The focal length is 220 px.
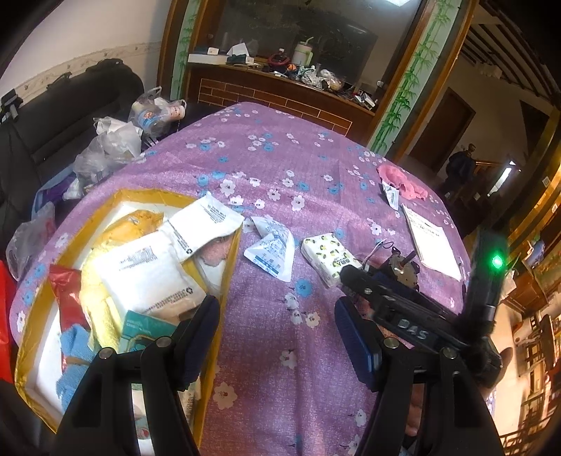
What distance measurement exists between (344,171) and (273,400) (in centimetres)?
49.2

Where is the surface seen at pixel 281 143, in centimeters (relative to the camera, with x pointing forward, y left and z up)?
(50.6, -1.2, 24.9)

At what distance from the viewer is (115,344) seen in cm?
11.0

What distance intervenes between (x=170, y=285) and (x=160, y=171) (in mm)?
227

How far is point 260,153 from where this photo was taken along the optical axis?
1.459 feet

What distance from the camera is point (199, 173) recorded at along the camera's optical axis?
30.4cm

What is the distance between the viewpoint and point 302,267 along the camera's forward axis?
279mm

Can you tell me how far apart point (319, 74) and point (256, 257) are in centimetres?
122.4

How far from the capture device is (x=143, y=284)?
14.6cm

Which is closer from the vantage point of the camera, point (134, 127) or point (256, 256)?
point (256, 256)

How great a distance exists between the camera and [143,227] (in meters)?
0.18

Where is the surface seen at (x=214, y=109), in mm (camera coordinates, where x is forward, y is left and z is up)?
(1102, 385, 814)

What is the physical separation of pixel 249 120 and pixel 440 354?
2.131 feet

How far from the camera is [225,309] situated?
0.710ft

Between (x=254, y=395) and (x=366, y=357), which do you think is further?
(x=254, y=395)

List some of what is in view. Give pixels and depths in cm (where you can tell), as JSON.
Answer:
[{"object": "small sachet", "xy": [392, 193], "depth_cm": 49.4}, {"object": "red wrapper", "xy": [68, 298]}, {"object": "white paper sheet", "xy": [431, 241], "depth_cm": 43.8}, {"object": "yellow towel", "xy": [105, 315], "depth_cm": 11.8}, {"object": "blue cloth", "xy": [75, 345]}, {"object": "yellow box", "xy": [224, 280], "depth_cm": 20.5}]

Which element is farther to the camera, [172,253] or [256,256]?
[256,256]

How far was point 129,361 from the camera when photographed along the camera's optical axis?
2.45 inches
